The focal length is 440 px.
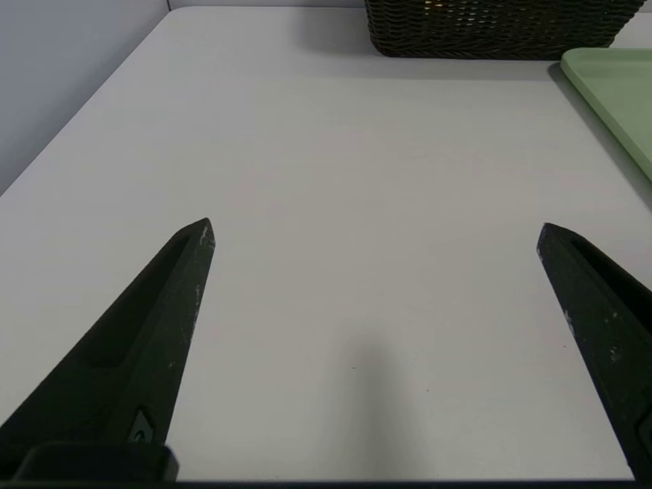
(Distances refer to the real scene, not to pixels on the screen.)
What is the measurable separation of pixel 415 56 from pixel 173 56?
0.802 feet

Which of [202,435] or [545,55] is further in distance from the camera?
[545,55]

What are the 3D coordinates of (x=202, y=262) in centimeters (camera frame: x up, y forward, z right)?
(-0.5, 11.3, -3.2)

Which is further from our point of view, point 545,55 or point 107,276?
point 545,55

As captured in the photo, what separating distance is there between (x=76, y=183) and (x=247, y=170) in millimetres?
114

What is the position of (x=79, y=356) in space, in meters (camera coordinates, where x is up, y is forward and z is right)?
(-0.019, 0.076, -0.042)

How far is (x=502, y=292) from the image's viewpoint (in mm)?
222

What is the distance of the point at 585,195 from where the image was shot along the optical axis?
27.7 cm

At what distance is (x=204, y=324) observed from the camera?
212 millimetres

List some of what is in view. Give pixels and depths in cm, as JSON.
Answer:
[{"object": "dark basket", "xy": [498, 30], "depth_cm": 40.6}]

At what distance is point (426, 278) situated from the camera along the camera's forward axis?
0.23 metres

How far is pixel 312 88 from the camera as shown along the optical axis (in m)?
0.39

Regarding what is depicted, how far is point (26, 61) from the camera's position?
32.6 centimetres

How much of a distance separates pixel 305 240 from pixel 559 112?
253 mm

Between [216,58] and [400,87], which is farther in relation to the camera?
[216,58]

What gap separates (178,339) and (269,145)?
0.814ft

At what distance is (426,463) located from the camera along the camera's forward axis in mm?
164

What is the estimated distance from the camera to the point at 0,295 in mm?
228
